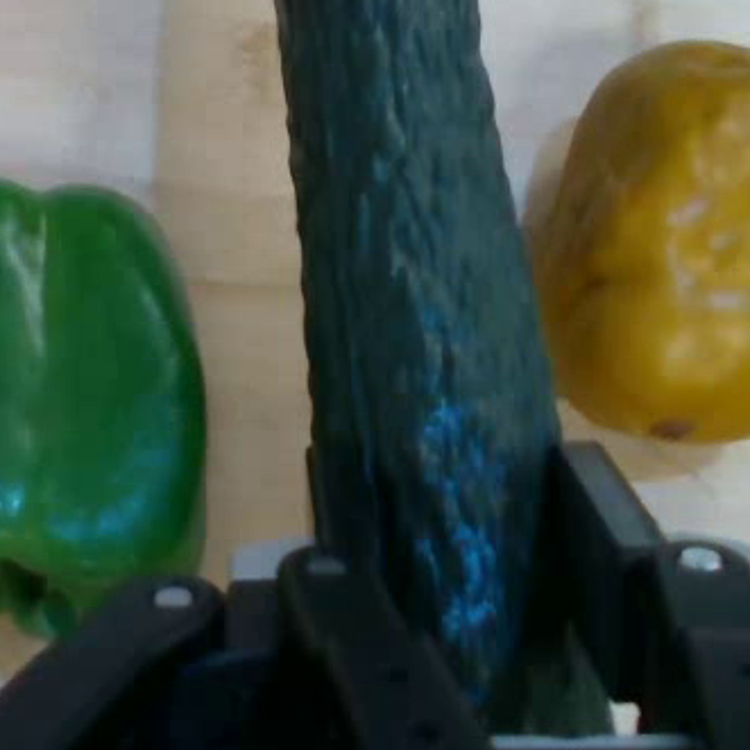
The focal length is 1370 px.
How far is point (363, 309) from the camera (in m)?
0.18
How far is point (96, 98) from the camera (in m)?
0.33
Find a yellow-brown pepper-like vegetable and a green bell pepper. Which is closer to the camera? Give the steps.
Yellow-brown pepper-like vegetable: at (701, 241), depth: about 27.1 cm
Green bell pepper: at (37, 438), depth: about 24.0 cm
Compare the depths: 24.0 < 27.1
Answer: green bell pepper
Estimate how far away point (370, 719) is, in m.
0.10
